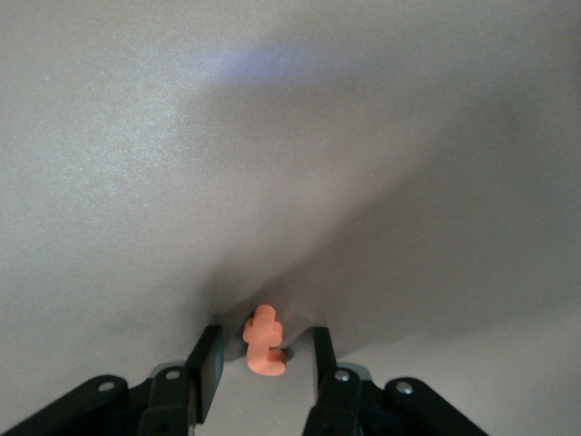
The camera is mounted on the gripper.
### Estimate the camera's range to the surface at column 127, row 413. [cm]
Around 10.5 cm

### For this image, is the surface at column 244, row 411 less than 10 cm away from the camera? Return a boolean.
False

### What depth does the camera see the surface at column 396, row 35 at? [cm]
Around 12.3 cm

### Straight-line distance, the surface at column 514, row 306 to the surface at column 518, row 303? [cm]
Around 0.2 cm

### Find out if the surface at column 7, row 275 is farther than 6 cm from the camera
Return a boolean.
True

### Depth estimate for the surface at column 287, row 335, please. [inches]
Around 6.2 in

